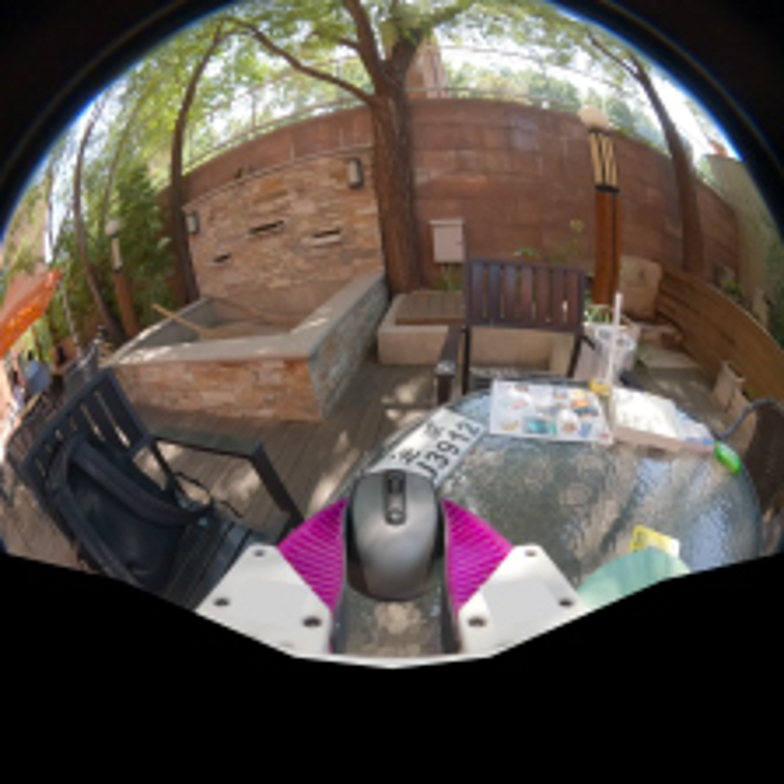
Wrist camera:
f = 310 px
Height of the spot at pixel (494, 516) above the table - 0.0 cm.
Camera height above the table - 29.8 cm.
